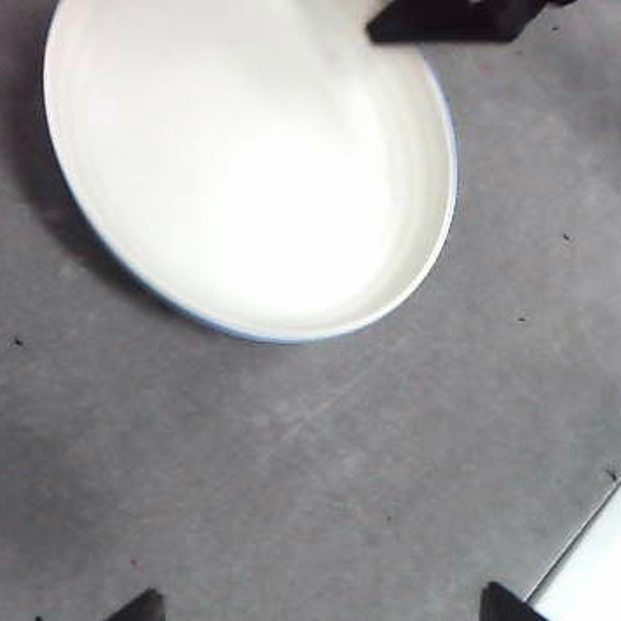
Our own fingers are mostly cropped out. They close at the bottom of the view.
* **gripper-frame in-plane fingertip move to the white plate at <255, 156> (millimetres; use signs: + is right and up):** [-39, 54]
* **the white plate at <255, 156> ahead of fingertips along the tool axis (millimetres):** 355
